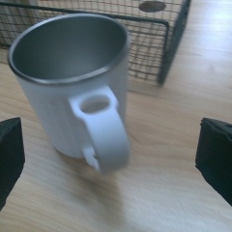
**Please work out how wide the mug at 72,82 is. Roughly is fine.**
72 millimetres.

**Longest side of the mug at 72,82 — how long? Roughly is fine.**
124 millimetres.

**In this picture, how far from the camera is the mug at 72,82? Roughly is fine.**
121 millimetres.

